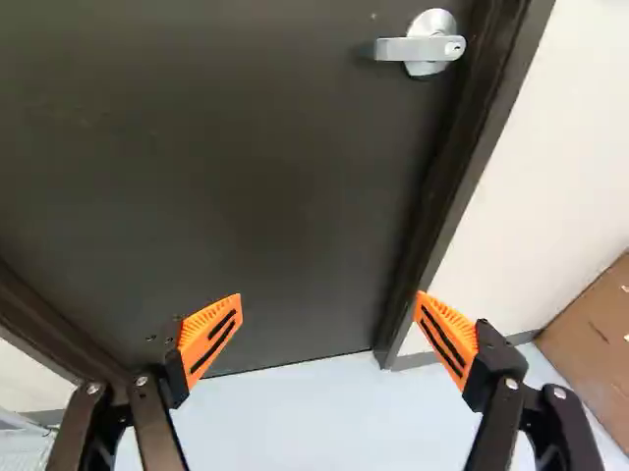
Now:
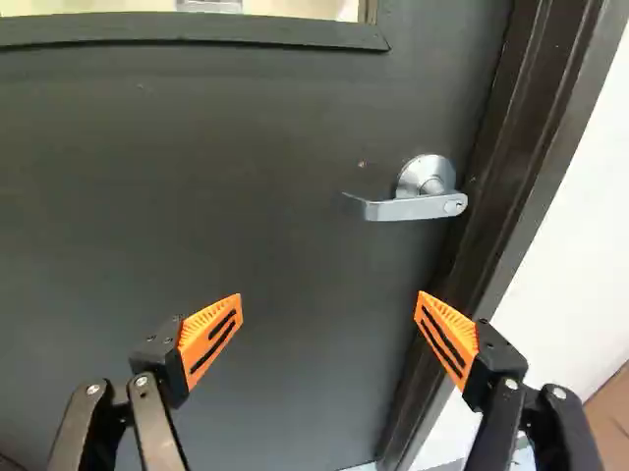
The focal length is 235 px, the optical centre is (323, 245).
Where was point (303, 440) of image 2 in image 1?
[313, 318]
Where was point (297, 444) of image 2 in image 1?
[308, 322]
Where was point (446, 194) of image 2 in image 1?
[447, 36]
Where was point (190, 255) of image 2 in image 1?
[224, 106]
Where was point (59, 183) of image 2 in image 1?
[120, 22]
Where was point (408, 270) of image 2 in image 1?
[411, 141]
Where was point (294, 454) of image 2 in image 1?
[305, 332]
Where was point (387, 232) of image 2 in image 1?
[394, 95]
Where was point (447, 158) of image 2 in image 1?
[451, 13]
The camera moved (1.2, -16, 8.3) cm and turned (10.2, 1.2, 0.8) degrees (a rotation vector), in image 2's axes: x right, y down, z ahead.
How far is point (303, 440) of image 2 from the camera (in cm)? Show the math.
Same point in image 1: (313, 318)
Lens distortion: small
With the camera's turn undone = (313, 318) rotated by (-10.2, -1.2, -0.8) degrees = (309, 367)
Parallax in y = 367 - 440 = -73 px
Pixels from centre = 367 - 245 = 122 px
Depth = (focal length * move down - pixels from centre * move ahead) / parallax = (235 * (-16) - 122 * 8.3) / (-73) = (-3760 - 1012.6) / (-73) = -4772.6 / (-73) = 65.4 cm
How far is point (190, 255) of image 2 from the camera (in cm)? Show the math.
Same point in image 1: (224, 106)
Lens distortion: small
With the camera's turn undone = (224, 106) rotated by (-10.2, -1.2, -0.8) degrees = (225, 158)
Parallax in y = 158 - 255 = -97 px
Pixels from centre = 158 - 245 = -87 px
Depth = (focal length * move down - pixels from centre * move ahead) / parallax = (235 * (-16) - (-87) * 8.3) / (-97) = (-3760 - (-722.1)) / (-97) = -3037.9 / (-97) = 31.3 cm
